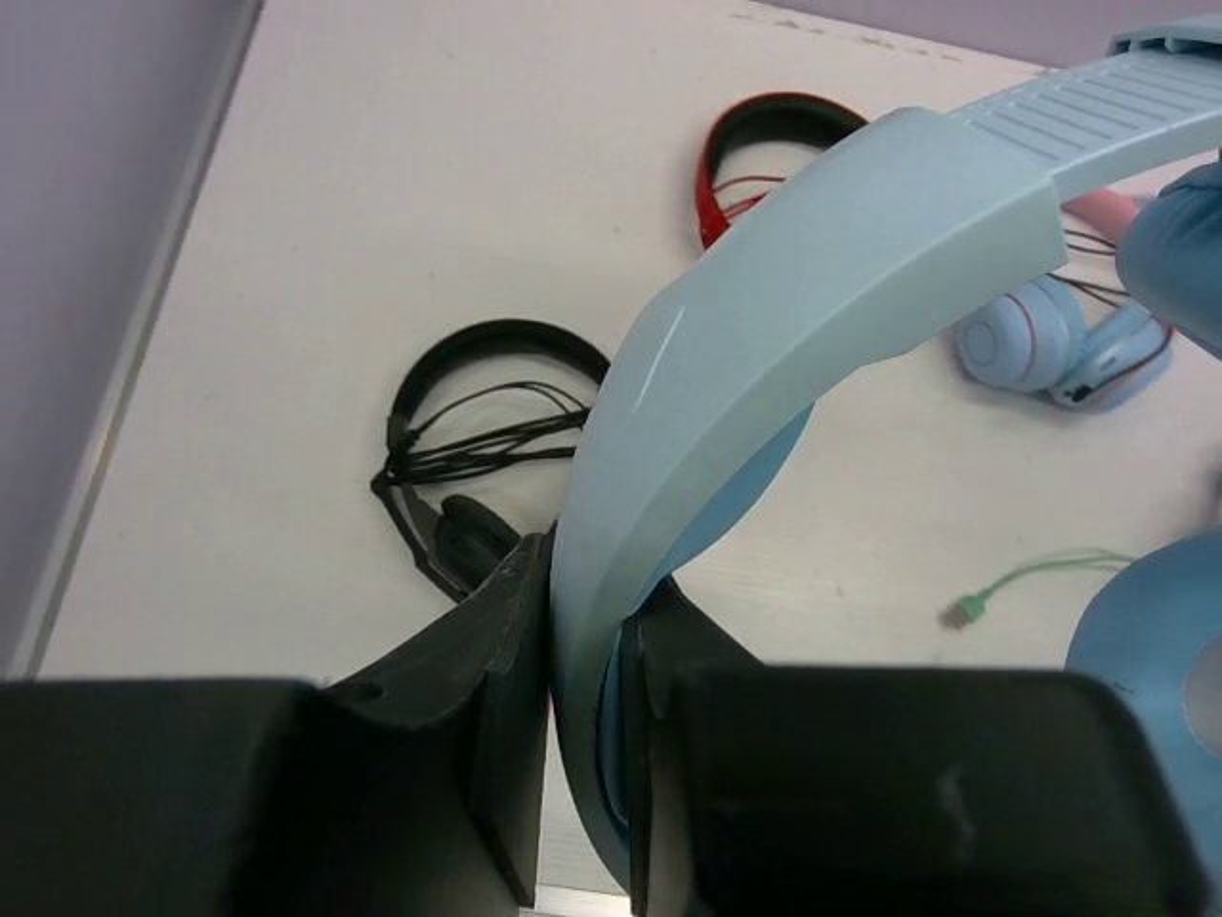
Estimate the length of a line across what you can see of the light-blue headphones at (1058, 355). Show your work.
Physical size: about 6.6 cm
Edges: (1048, 393), (1075, 299)
Apparent size = sqrt((1075 - 1048)^2 + (393 - 299)^2) = 98 px
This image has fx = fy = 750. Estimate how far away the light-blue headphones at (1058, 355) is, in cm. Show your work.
Distance from the camera = focal length * physical size / apparent size = 750 * 6.6 / 98 = 50.5 cm
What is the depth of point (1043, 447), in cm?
55.5
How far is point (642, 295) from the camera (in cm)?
55.1
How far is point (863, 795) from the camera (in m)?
0.030
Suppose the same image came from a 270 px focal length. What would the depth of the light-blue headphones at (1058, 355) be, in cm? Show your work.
Distance from the camera = focal length * physical size / apparent size = 270 * 6.6 / 98 = 18.2 cm
